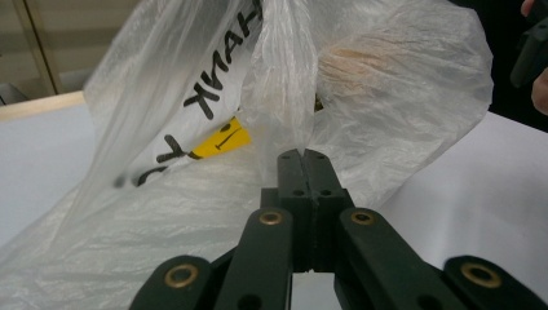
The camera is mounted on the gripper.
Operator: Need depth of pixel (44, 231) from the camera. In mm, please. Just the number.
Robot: 198
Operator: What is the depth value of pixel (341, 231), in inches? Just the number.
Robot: 3
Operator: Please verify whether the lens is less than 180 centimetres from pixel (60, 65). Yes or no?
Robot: yes
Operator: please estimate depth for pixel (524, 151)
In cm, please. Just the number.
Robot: 42
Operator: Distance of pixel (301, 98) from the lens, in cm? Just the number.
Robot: 13
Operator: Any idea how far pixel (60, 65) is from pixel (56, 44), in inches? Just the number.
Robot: 4
